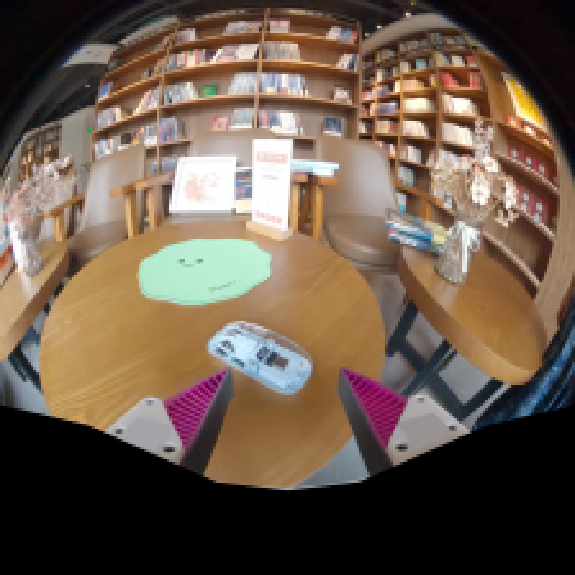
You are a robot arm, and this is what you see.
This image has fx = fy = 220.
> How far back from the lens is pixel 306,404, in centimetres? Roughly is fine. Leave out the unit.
20
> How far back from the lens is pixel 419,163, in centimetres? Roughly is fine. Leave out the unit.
217
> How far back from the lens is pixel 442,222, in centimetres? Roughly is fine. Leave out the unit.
203
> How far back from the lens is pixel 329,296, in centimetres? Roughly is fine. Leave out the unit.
34
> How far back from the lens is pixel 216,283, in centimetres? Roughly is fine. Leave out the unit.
34
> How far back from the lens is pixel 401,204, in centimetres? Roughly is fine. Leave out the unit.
264
